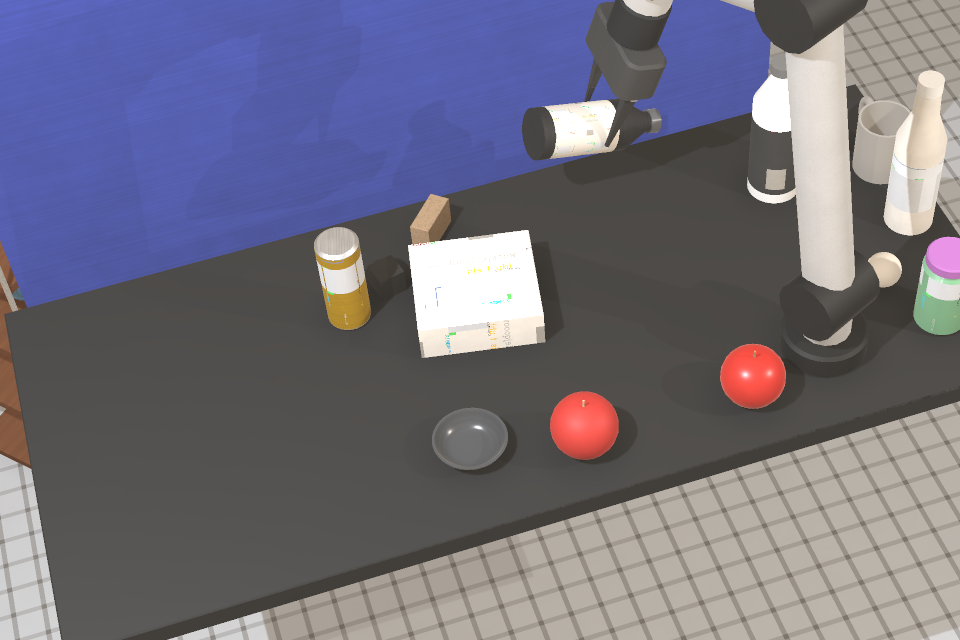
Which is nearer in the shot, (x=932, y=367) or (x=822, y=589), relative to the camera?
(x=932, y=367)

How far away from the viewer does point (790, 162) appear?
2180 mm

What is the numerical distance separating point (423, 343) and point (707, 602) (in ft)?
3.283

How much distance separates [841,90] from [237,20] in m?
0.895

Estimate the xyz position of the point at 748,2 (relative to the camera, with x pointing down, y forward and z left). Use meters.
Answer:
(-0.325, 1.797, -0.275)

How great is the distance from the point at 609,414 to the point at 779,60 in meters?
0.488

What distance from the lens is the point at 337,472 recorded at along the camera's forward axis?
2.004m

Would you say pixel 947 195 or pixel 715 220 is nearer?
pixel 715 220

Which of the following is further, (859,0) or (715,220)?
(715,220)

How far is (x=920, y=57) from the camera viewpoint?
3686 millimetres

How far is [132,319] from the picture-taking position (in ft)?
7.142

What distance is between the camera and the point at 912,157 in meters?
2.083

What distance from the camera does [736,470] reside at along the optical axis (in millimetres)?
3037

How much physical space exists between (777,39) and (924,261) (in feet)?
1.335

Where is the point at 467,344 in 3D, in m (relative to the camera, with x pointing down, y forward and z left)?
(0.029, 2.094, 0.015)

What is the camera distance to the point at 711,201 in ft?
7.352

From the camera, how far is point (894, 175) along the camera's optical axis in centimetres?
212.8
